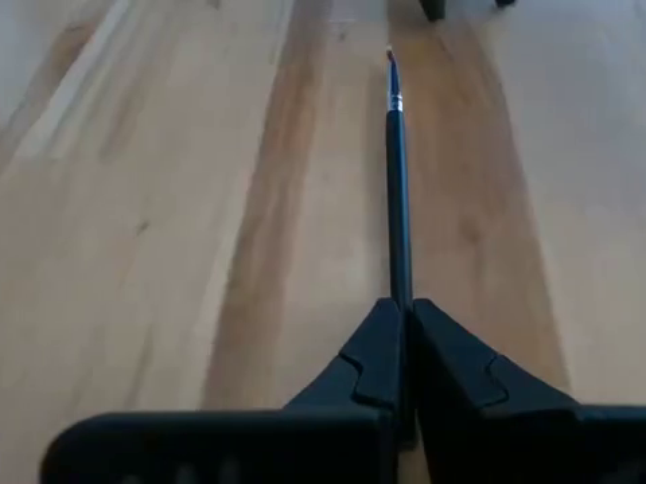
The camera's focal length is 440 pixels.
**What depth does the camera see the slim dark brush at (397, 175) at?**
Estimated at 8.4 centimeters.

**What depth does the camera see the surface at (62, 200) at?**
Estimated at 9.4 centimeters.

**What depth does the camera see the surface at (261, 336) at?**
Estimated at 7.5 centimeters.

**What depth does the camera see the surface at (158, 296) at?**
Estimated at 8.1 centimeters.

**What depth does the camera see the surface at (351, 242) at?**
Estimated at 8.2 centimeters.

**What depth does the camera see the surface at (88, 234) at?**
Estimated at 8.9 centimeters.

